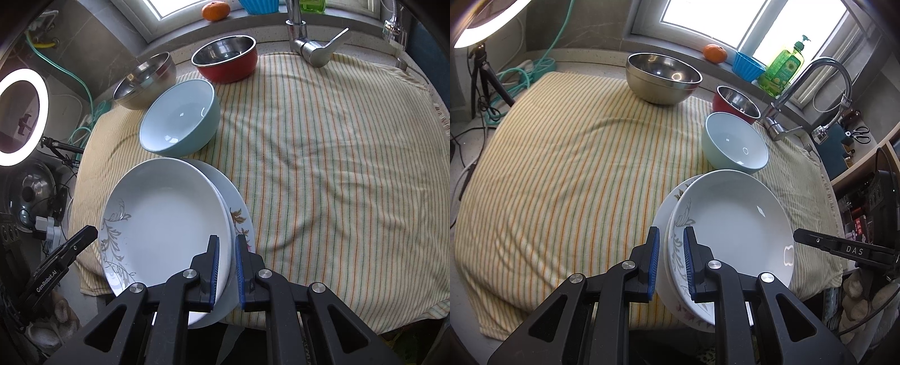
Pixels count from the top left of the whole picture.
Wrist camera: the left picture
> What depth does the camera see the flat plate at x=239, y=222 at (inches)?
6.1
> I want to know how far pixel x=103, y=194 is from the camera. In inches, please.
11.1
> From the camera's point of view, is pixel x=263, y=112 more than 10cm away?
yes
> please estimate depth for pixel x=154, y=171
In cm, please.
17.0
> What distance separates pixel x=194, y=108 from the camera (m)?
0.200
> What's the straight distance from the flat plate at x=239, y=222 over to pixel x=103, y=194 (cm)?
28.7
